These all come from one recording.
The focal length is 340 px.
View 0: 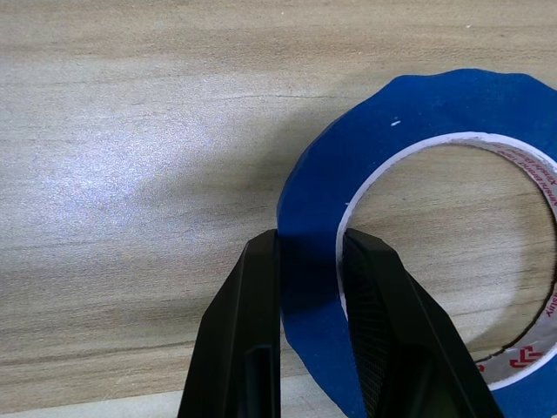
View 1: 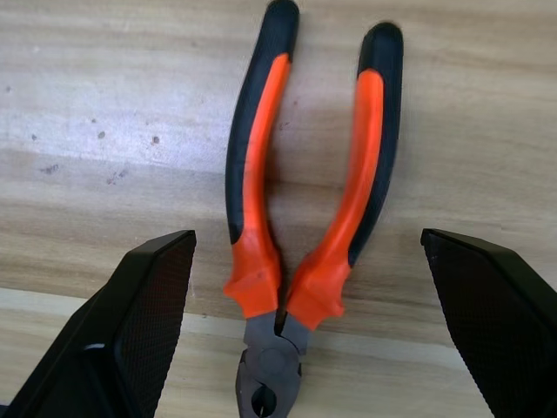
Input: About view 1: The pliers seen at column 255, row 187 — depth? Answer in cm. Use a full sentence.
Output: The pliers seen at column 255, row 187 lie at roughly 10.5 centimeters from the camera.
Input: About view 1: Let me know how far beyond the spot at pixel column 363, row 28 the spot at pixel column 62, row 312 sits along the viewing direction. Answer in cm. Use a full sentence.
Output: The front-to-back separation from the spot at pixel column 363, row 28 back to the spot at pixel column 62, row 312 is 2.5 centimeters.
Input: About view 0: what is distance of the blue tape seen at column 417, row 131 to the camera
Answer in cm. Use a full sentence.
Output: The distance from the camera to the blue tape seen at column 417, row 131 is 9.4 centimeters.
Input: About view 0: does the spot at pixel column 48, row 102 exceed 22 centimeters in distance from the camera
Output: no
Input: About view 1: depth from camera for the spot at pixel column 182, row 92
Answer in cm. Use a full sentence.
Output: The camera is separated from the spot at pixel column 182, row 92 by 11.9 centimeters.
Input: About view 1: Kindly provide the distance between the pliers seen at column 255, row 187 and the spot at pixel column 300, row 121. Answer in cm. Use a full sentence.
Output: From the pliers seen at column 255, row 187 to the spot at pixel column 300, row 121 it is 2.8 centimeters.
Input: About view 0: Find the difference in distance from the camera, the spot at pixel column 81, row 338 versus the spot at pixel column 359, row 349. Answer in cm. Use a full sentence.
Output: The difference in camera distance, the spot at pixel column 81, row 338 minus the spot at pixel column 359, row 349, is 2.9 centimeters.
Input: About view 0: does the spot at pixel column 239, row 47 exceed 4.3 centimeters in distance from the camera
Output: yes
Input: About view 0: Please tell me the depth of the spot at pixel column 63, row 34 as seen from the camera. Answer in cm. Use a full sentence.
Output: The distance from the camera to the spot at pixel column 63, row 34 is 10.0 centimeters.
